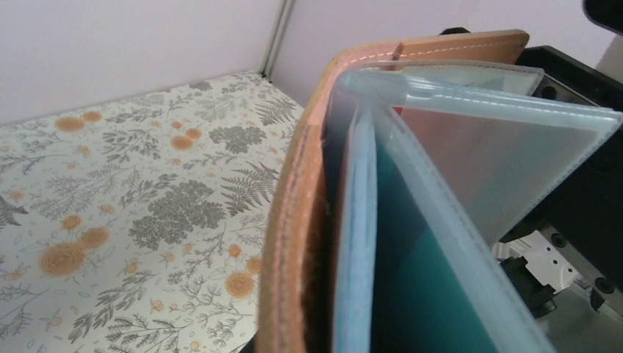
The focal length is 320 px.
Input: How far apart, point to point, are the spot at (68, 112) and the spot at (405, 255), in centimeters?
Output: approx. 67.7 cm
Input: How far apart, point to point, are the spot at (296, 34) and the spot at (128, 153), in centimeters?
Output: approx. 56.1 cm
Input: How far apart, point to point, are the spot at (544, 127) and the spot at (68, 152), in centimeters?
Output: approx. 60.8 cm
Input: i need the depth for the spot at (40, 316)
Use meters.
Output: approx. 0.341 m
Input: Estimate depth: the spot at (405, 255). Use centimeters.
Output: approx. 6.7 cm
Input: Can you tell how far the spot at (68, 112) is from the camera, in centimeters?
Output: approx. 55.6 cm
